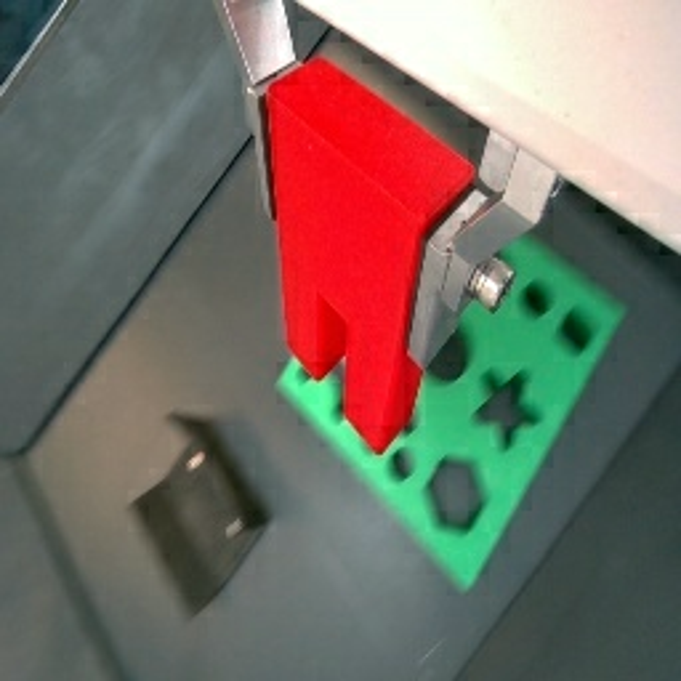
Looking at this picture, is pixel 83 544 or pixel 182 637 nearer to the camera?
pixel 182 637

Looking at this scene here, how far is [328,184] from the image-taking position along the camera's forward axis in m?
0.124

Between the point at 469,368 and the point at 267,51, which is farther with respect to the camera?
the point at 469,368

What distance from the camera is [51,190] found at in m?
0.490

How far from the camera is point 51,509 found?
0.529 meters

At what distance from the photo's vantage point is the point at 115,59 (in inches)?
18.95

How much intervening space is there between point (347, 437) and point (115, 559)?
1.042 ft

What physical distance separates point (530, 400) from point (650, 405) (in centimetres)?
12.5

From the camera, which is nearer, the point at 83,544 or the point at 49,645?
the point at 49,645

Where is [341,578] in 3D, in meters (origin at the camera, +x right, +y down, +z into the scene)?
(0.009, 0.186, 0.431)

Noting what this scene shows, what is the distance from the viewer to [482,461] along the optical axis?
0.371 m

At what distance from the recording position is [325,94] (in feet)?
0.416

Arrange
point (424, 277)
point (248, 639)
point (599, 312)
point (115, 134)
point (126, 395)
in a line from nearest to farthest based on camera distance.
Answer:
1. point (424, 277)
2. point (599, 312)
3. point (248, 639)
4. point (115, 134)
5. point (126, 395)

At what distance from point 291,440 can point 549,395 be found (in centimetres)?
26.5

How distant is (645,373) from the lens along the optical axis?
395 millimetres

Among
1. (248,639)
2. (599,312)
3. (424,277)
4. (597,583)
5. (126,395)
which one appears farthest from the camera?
(126,395)

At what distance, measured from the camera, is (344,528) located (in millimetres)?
439

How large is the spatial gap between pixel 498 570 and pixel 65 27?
63.3 centimetres

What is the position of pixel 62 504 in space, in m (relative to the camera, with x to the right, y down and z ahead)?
(-0.346, 0.157, 0.526)

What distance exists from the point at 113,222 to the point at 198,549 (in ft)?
1.041

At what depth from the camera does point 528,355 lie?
14.86 inches

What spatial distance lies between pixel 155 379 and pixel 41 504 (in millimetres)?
197

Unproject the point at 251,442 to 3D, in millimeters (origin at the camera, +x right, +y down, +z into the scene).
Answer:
(-94, 89, 480)
